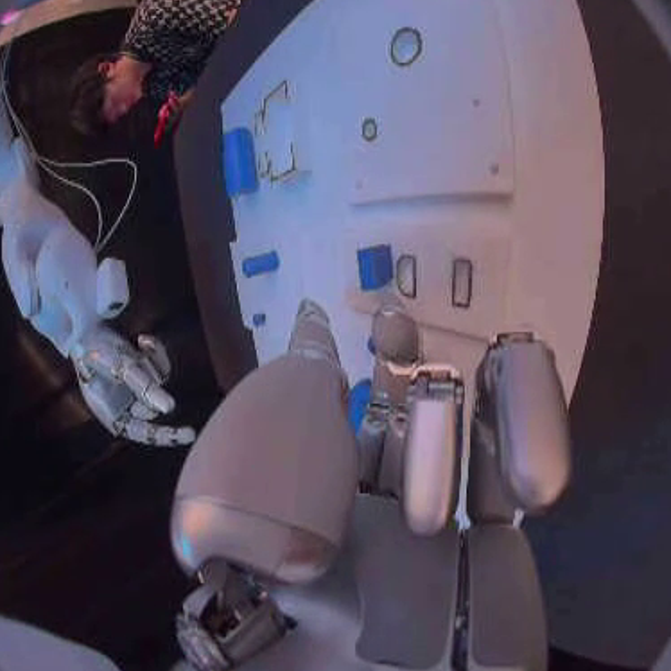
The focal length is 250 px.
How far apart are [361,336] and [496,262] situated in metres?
0.12

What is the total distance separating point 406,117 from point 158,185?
632 mm

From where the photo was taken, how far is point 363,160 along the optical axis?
154 millimetres

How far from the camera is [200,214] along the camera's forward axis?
1.387 ft

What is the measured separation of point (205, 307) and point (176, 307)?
118 mm

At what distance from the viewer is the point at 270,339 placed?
315 mm

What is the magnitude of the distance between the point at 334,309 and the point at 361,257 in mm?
71

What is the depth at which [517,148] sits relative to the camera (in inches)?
3.72

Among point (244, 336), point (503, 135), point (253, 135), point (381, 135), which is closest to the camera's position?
point (503, 135)

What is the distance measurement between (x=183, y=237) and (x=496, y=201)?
2.145 ft

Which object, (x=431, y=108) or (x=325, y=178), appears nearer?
(x=431, y=108)

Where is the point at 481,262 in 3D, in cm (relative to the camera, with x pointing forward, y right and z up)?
(12.4, 8.4, 3.4)

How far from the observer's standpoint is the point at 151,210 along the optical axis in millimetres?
481

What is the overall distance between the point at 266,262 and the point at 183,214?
1.434 ft

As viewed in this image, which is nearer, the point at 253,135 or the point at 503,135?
the point at 503,135

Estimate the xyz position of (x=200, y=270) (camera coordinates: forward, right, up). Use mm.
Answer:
(490, -301, 120)

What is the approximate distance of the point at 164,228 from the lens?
50.7cm

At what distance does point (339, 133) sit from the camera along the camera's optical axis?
0.16 metres

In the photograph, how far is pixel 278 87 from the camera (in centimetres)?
16.9

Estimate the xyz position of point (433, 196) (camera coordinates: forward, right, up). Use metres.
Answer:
(0.130, 0.058, 0.066)

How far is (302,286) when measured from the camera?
9.45 inches

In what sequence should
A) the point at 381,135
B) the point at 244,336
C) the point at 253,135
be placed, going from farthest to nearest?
the point at 244,336
the point at 253,135
the point at 381,135

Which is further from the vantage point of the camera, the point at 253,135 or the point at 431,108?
the point at 253,135
